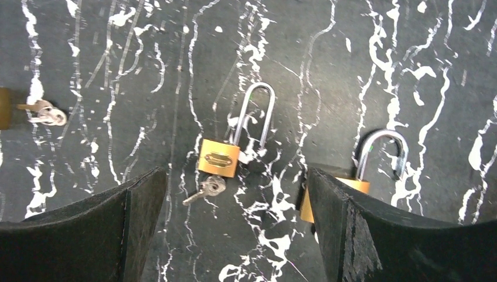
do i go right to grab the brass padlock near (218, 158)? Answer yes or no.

no

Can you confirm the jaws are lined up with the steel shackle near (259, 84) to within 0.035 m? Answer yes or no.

yes

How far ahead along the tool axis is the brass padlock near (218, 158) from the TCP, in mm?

38 mm

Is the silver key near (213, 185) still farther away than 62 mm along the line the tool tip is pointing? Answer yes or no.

no

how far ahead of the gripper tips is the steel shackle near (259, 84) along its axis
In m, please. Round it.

0.08 m

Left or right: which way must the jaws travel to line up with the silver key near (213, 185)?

left

